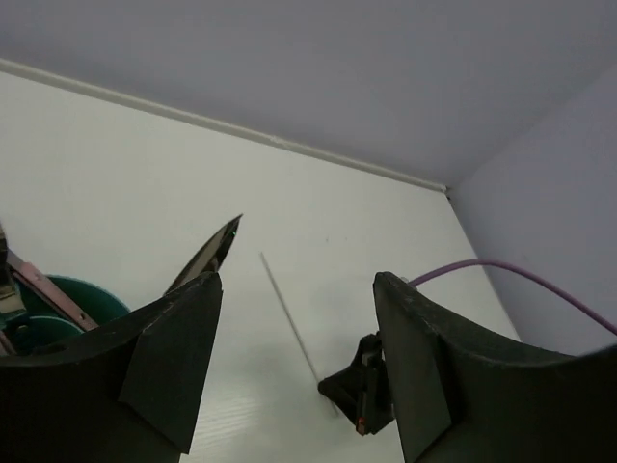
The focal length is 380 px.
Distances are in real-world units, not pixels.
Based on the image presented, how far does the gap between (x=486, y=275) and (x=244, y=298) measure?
61.5 cm

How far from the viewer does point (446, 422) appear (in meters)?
0.072

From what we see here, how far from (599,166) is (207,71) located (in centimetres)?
77.5

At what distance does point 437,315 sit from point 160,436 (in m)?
0.075

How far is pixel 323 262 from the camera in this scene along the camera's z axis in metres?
0.583

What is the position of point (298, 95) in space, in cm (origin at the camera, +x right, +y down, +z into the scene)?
(-2.2, -24.7, 65.5)

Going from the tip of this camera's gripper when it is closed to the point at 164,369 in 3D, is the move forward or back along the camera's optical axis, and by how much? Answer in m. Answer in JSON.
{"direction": "back", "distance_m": 0.055}

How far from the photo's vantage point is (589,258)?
2.481 ft

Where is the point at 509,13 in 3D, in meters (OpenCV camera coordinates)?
(0.324, -0.364, 0.609)

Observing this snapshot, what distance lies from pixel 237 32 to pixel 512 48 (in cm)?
48.9

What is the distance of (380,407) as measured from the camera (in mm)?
371

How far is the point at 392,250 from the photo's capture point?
704 mm

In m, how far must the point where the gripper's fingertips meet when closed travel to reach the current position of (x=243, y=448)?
0.302

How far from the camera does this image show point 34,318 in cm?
23.3

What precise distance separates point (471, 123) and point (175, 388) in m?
0.873

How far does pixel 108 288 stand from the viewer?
1.263 feet

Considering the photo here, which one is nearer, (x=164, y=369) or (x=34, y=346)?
(x=164, y=369)

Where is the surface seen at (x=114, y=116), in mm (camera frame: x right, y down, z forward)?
(-271, -166, 514)

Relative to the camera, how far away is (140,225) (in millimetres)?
446

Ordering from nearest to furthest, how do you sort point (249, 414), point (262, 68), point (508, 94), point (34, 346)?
point (34, 346), point (249, 414), point (262, 68), point (508, 94)

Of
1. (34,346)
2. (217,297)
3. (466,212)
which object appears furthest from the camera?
(466,212)

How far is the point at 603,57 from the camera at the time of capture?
2.428 ft

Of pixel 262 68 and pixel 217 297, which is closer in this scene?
pixel 217 297

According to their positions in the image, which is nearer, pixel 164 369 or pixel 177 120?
pixel 164 369

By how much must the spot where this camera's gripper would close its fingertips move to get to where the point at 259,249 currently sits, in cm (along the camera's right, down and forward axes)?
(-6.6, 0.1, 37.9)

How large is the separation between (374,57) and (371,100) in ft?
0.302

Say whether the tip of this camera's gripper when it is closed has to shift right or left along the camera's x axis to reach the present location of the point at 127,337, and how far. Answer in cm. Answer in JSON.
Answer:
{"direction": "left", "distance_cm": 3.4}
